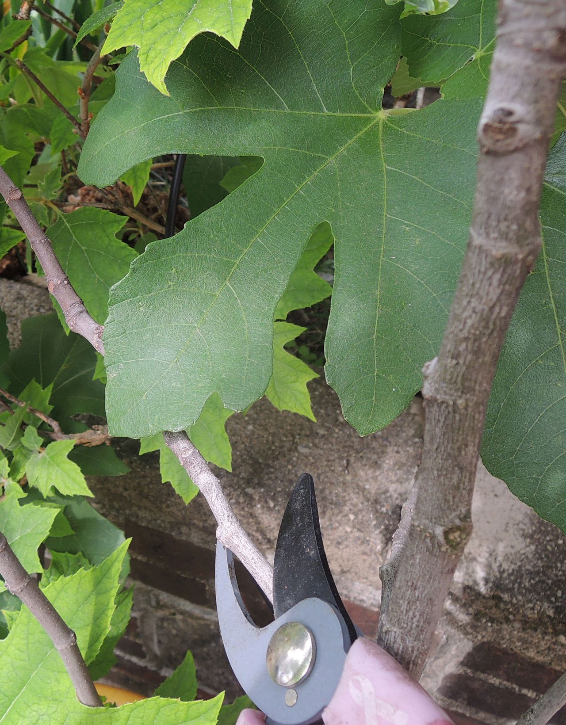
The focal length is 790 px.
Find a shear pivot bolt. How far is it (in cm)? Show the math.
Position in the image: (290, 654)
Edge pixels: (287, 703), (297, 622)
Apparent size = √((297 - 287)² + (703 - 622)²) = 82 px
Physical size ≈ 2.4 cm
Depth = focal length · physical size / apparent size = 790 · 2.4 / 82 = 23.1 cm
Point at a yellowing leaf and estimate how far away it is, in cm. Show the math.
Position in the image: (289, 374)
Edge pixels: (281, 322), (295, 412)
Apparent size = √((295 - 281)² + (412 - 322)²) = 91 px
Physical size ≈ 4.5 cm
Depth = focal length · physical size / apparent size = 790 · 4.5 / 91 = 39.1 cm
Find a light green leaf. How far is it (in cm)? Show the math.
Position in the image: (91, 254)
Edge pixels: (82, 208), (103, 321)
Apparent size = √((103 - 82)² + (321 - 208)²) = 115 px
Physical size ≈ 5.2 cm
Depth = focal length · physical size / apparent size = 790 · 5.2 / 115 = 35.7 cm
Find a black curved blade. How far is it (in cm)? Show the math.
Position in the image: (303, 556)
Edge pixels: (300, 476), (351, 640)
Apparent size = √((351 - 300)² + (640 - 476)²) = 172 px
Physical size ≈ 5.3 cm
Depth = focal length · physical size / apparent size = 790 · 5.3 / 172 = 24.3 cm
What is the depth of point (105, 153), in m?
0.29
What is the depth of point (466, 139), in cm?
27.1
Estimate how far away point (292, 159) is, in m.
0.28
